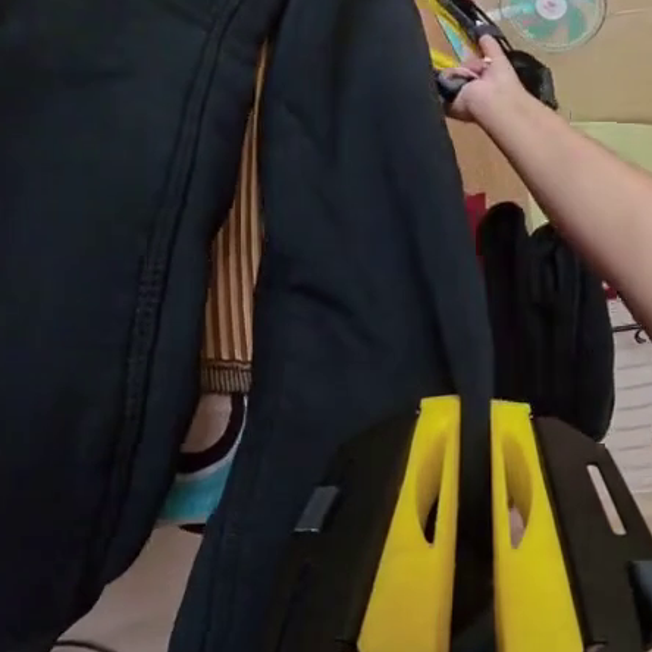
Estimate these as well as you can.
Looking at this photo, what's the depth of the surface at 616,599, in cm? 5cm
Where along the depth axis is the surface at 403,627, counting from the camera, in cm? 6cm
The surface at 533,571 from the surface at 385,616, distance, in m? 0.03m
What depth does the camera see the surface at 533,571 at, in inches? 2in
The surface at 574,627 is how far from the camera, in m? 0.05m
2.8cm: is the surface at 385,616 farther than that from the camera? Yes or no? yes
